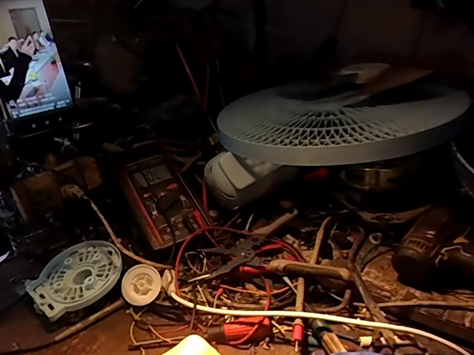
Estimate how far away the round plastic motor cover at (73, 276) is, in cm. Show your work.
Edge pixels: (33, 301), (120, 253)
Actual size: about 14.0 cm
Size in pixels = sqrt((120 - 33)^2 + (301 - 253)^2) = 99 px
Focal length: about 380 px
Depth = focal length * actual size / size in pixels = 380 * 14.0 / 99 = 53.7 cm
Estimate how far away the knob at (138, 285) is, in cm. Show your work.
Edge pixels: (141, 264), (141, 306)
Actual size: about 5.8 cm
Size in pixels = 306 - 264 = 42 px
Depth = focal length * actual size / size in pixels = 380 * 5.8 / 42 = 52.5 cm
